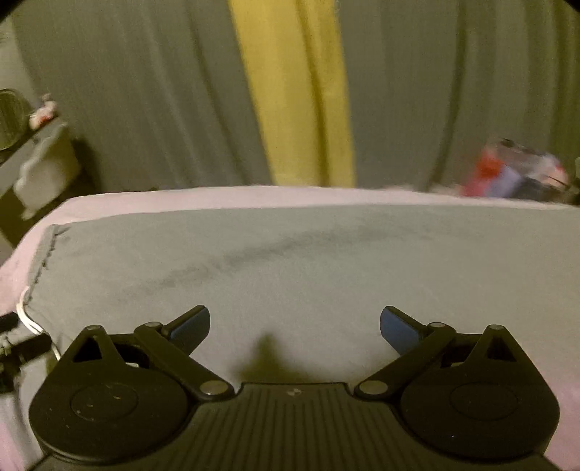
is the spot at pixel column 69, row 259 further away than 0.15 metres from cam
yes
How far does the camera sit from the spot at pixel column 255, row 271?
roughly 0.273 metres
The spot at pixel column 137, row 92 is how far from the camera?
roughly 0.866 metres
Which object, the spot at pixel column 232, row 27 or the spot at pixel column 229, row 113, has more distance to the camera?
the spot at pixel column 229, row 113
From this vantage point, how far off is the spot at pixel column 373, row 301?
roughly 0.225 metres
